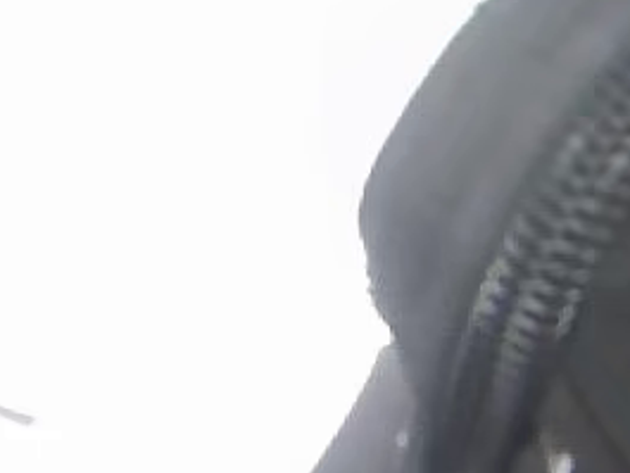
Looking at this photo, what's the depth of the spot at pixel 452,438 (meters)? around 0.101 meters
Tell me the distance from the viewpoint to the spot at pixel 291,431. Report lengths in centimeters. around 29.8 centimeters
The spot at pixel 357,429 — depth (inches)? around 3.9 inches
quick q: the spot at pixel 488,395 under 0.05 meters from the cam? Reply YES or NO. NO
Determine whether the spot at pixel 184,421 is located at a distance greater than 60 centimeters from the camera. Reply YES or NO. NO
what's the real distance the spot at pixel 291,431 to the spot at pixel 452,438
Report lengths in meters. around 0.200 meters
